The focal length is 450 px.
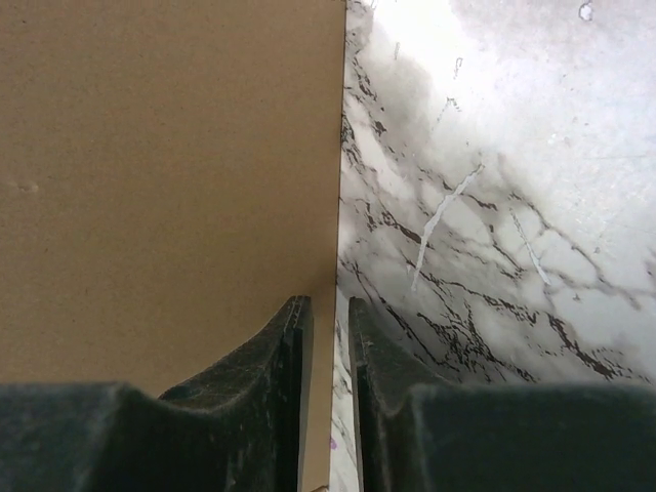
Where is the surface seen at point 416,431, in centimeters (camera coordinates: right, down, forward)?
(0.7, 1.5, 3.6)

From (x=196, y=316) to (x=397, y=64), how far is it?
93mm

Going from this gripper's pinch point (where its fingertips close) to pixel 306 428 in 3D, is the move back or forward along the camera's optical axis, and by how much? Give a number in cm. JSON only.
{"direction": "forward", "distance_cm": 2.8}

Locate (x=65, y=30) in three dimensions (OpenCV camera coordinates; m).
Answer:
(-0.057, -0.047, 0.099)

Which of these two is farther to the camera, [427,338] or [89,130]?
[427,338]

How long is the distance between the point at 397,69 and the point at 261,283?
0.08 m

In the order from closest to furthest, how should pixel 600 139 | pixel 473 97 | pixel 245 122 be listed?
pixel 600 139
pixel 473 97
pixel 245 122

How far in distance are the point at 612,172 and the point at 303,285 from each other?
10.1 cm

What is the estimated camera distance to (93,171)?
110mm

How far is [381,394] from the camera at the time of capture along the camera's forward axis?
68 millimetres

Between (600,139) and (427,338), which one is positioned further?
(427,338)

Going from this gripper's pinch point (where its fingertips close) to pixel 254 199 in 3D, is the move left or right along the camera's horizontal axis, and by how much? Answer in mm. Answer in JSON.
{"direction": "left", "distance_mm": 23}

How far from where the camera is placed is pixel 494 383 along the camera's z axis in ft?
0.36

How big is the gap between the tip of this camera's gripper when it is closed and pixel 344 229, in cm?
2.6

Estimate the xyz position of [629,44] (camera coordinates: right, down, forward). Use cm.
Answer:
(5.1, -3.4, 7.2)

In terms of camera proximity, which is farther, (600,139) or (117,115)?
(117,115)

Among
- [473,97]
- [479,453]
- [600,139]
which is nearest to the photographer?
[479,453]

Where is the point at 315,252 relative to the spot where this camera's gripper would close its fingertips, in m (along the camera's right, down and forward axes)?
(-0.005, -0.017, 0.004)

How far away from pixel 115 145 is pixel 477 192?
0.09 metres

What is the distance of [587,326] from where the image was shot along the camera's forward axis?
0.09m

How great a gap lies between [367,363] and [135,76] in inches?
3.40

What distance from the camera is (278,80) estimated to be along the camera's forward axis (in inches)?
5.03

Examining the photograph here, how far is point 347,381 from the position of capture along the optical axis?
168 mm

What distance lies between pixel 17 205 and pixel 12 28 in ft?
0.12

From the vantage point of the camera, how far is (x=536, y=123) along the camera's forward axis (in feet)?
0.29

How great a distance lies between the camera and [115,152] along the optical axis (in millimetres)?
111

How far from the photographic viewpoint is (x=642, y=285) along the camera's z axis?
7.7 cm
